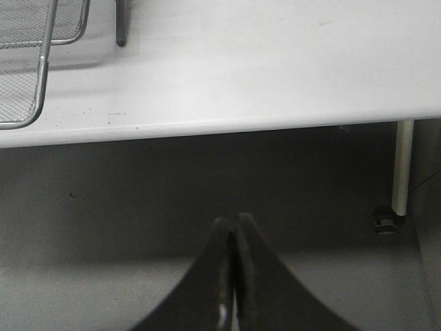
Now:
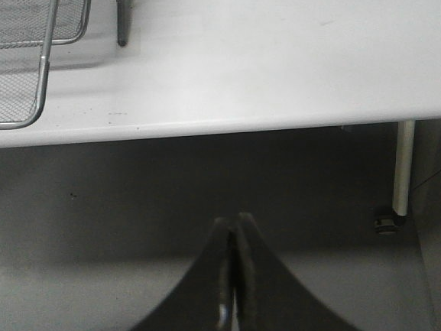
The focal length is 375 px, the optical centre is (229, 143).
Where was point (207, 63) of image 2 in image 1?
[206, 63]
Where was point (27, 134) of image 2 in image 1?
[26, 134]
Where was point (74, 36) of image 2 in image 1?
[73, 36]
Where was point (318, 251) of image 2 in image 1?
[318, 251]
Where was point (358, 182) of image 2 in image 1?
[358, 182]
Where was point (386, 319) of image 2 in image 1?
[386, 319]
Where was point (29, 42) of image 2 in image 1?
[28, 42]
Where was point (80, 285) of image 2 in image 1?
[80, 286]
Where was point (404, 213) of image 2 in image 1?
[403, 213]
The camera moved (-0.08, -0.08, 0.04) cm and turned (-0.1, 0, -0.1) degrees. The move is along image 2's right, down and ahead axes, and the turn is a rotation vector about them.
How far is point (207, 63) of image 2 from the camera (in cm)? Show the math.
Same point in image 1: (206, 63)
Lens distortion: small
With the camera's turn undone = (206, 63) rotated by (0.1, 0, 0.1) degrees = (206, 62)
Disparity in x = 206 - 207 = -1 px, too small to triangulate
Depth by eye ≈ 43.9 cm
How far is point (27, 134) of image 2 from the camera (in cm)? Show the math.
Same point in image 1: (26, 134)
Lens distortion: small
With the camera's turn undone = (26, 134) rotated by (0.1, 0, 0.1) degrees = (26, 133)
Disparity in x = 26 - 27 = -1 px, too small to triangulate
Depth by eye ≈ 41.8 cm
